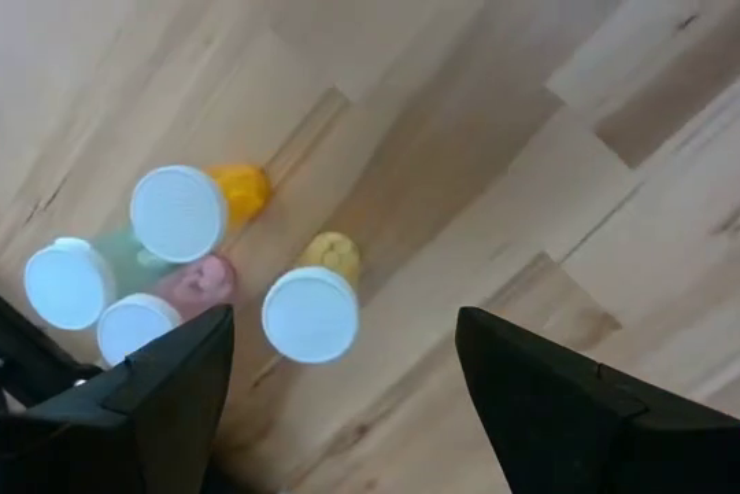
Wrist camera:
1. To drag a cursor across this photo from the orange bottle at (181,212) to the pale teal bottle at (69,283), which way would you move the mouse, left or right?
left
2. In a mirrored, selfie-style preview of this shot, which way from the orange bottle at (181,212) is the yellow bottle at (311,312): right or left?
left
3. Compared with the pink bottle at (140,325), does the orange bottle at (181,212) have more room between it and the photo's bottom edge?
yes
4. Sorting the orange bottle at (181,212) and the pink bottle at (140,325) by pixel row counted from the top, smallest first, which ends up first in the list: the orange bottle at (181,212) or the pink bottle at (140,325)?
the orange bottle
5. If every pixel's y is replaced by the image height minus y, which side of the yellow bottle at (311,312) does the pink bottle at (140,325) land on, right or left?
left
